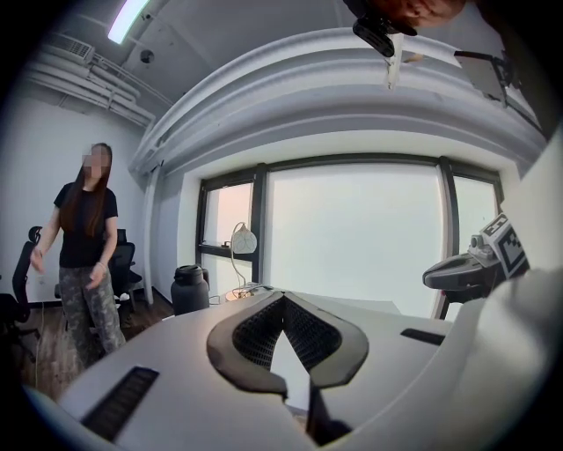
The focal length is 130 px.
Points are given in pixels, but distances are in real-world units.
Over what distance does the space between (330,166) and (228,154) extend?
2.973ft

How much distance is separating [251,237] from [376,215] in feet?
3.07

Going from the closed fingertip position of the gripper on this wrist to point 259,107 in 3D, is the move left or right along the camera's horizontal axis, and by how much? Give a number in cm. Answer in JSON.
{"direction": "left", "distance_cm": 17.5}

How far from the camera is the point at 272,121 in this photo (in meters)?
0.91

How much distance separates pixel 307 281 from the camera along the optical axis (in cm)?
109.1

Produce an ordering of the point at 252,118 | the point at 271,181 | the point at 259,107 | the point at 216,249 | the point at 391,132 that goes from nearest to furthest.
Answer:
the point at 391,132
the point at 259,107
the point at 252,118
the point at 271,181
the point at 216,249

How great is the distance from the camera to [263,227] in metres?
1.21

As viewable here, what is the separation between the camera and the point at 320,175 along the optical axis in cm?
108.9

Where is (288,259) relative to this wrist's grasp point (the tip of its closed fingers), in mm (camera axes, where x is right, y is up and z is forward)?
(50, -243, 1059)

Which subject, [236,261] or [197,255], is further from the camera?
[197,255]

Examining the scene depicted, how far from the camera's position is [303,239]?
1.12 m

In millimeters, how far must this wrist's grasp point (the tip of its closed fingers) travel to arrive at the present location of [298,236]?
1041

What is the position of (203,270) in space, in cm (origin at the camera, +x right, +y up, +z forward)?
(-32.2, -18.4, 48.9)

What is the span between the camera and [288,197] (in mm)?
1194

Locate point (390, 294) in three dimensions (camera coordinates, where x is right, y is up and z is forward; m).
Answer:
(0.871, -0.548, 0.822)

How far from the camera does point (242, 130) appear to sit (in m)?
1.01

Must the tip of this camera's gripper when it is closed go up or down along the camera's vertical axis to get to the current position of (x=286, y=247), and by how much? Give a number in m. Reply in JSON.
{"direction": "down", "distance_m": 0.140}

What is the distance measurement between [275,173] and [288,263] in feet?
2.83

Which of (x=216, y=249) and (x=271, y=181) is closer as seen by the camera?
(x=271, y=181)

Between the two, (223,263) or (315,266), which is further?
(223,263)

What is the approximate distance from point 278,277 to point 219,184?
1.22 metres

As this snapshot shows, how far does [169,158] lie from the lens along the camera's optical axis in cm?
133.1

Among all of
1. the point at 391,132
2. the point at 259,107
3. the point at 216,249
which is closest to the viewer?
the point at 391,132

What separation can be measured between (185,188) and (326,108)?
1.63 m

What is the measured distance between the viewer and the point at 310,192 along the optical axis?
1120 mm

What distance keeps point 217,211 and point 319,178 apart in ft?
3.95

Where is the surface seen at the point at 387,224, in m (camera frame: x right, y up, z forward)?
(0.820, 0.018, 0.871)
